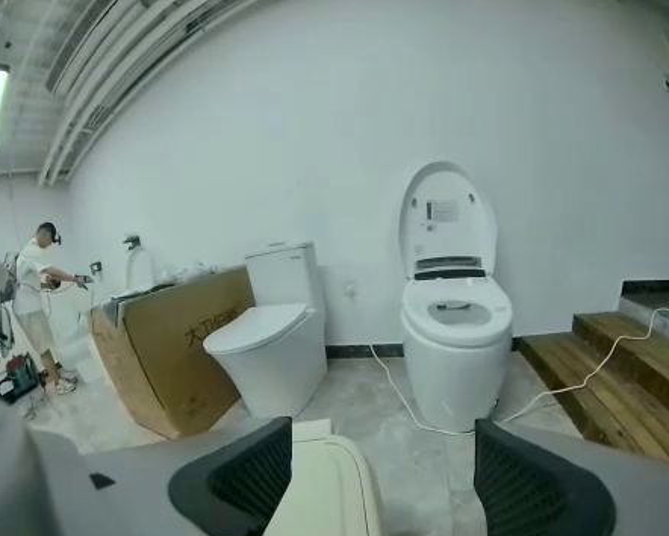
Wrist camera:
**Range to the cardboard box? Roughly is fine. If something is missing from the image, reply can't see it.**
832 mm

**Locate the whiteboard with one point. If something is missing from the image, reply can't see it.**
can't see it

